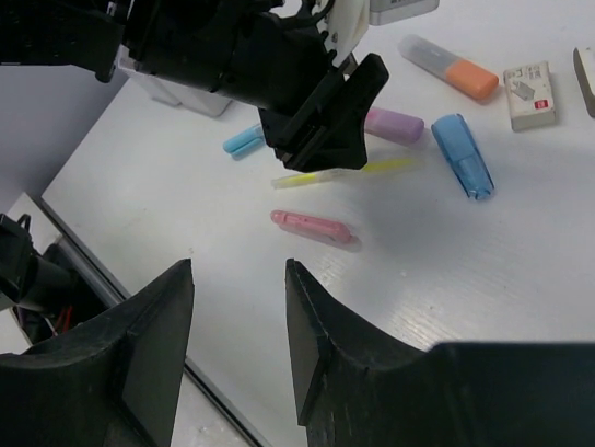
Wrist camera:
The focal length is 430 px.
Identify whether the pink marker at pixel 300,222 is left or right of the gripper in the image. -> Hmm, right.
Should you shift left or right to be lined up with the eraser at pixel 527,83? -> Going by the photo, right.
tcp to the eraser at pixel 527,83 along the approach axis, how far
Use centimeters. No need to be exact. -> The eraser at pixel 527,83: 22 centimeters.
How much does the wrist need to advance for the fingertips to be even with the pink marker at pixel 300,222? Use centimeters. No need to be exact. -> It's 17 centimeters.
